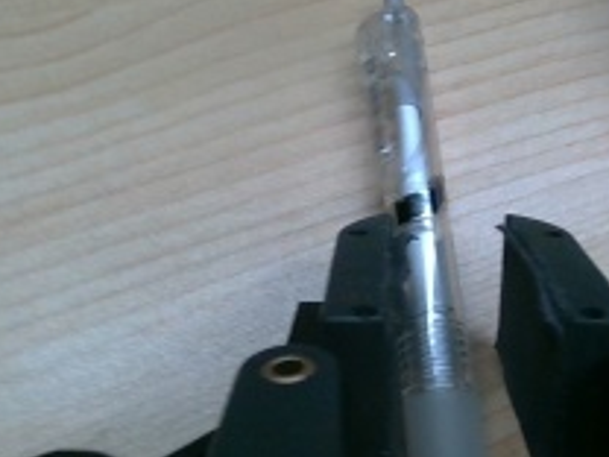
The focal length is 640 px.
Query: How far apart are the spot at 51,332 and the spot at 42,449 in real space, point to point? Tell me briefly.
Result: Looks like 1.9cm.
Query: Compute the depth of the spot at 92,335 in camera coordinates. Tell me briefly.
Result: Close to 11.2cm.
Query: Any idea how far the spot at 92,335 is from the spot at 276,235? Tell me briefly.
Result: I get 3.6cm.
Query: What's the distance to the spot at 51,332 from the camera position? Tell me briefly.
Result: Somewhere near 11.2cm.
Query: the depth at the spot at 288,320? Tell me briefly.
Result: Approximately 11.3cm.
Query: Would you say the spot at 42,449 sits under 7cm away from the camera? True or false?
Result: False.
